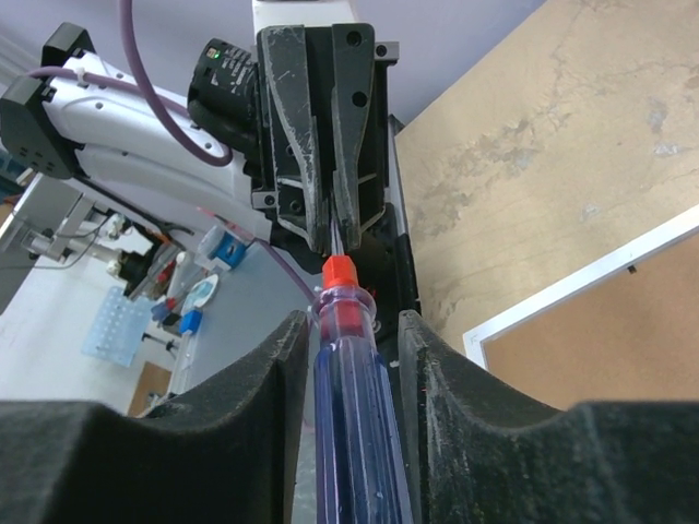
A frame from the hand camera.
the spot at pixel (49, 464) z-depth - 3.2 centimeters
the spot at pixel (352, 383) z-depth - 12.1 centimeters
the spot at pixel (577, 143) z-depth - 42.4 centimeters
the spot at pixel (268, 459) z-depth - 8.1 centimeters
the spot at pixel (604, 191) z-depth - 37.6 centimeters
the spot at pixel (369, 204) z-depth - 26.2 centimeters
